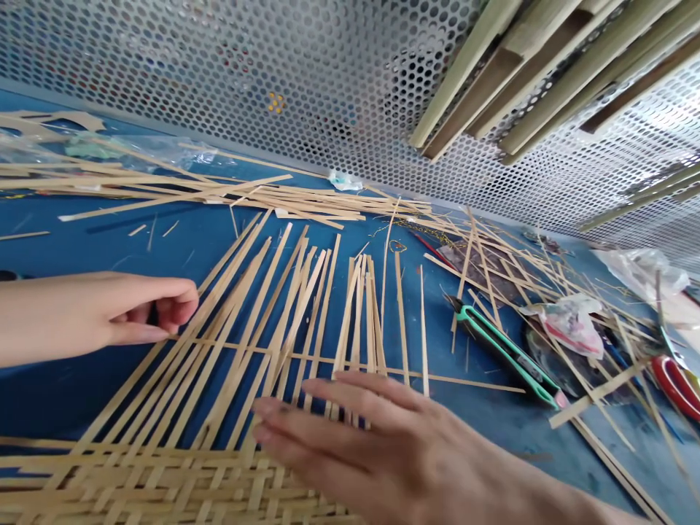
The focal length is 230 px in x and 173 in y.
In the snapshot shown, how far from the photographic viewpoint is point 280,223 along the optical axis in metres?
0.284

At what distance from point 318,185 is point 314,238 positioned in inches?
6.08

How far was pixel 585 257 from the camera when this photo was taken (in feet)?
1.752

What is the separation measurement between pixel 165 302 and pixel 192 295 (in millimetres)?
20

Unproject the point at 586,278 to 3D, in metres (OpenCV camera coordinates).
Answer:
(0.447, 0.040, 0.440)

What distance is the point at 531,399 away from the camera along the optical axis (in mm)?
221

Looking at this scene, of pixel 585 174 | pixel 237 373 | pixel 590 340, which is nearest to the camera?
pixel 237 373

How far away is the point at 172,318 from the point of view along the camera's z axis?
0.170m

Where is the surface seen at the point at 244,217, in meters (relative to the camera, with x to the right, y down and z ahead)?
(-0.126, -0.072, 0.271)

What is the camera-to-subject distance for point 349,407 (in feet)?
0.409

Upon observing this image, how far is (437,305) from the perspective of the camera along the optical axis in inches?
10.92

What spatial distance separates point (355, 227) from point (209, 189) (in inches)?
7.48

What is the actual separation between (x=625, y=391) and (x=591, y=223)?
17.35 inches

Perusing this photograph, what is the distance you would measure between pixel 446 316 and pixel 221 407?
23.6cm

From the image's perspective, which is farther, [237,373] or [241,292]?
[241,292]

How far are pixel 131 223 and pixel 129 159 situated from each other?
130mm

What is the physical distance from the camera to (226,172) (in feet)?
1.063

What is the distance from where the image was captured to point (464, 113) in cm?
29.6

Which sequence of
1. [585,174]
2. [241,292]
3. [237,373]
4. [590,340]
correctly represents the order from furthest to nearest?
[585,174] → [590,340] → [241,292] → [237,373]

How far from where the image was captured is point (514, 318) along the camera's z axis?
1.015 ft

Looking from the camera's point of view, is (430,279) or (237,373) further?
(430,279)

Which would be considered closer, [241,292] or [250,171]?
[241,292]

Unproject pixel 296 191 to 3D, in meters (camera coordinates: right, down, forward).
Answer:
(-0.078, -0.140, 0.337)
